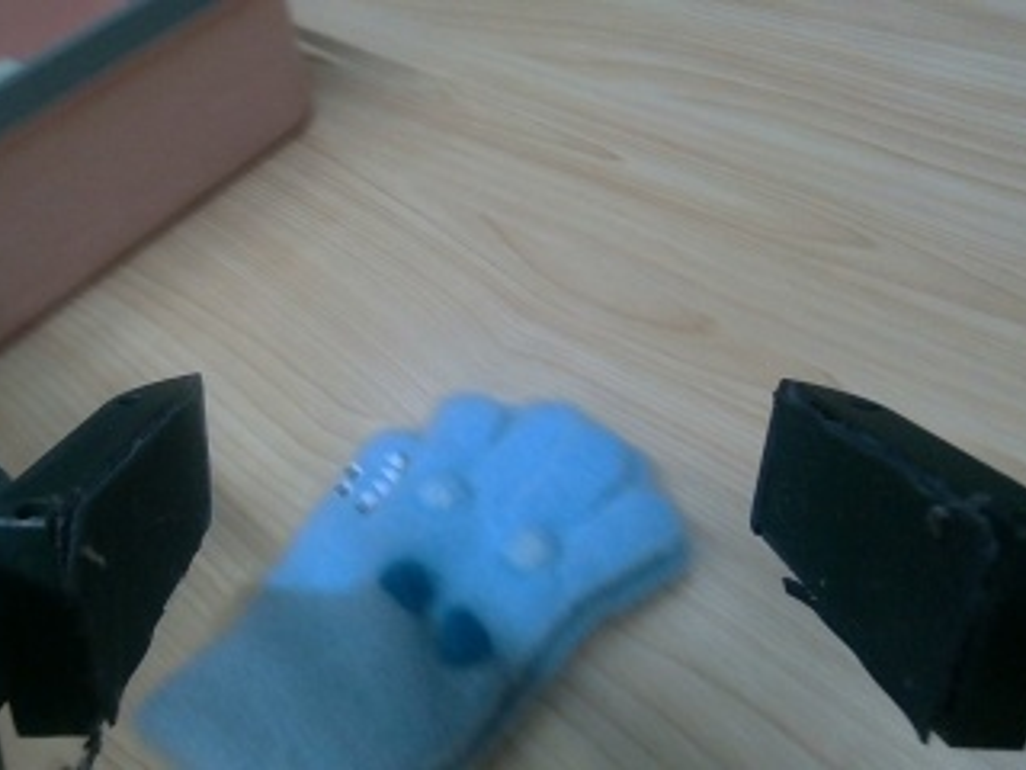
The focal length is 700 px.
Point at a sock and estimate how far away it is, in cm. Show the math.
Location: (492, 534)
Endpoints: (316, 512), (508, 723)
Size in pixels = √((508 - 316)² + (723 - 512)²) = 285 px
Real size ≈ 7.3 cm
Depth = focal length · real size / size in pixels = 700 · 7.3 / 285 = 17.9 cm
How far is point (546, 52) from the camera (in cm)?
34.4
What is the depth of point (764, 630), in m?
0.172
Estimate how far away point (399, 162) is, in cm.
31.2
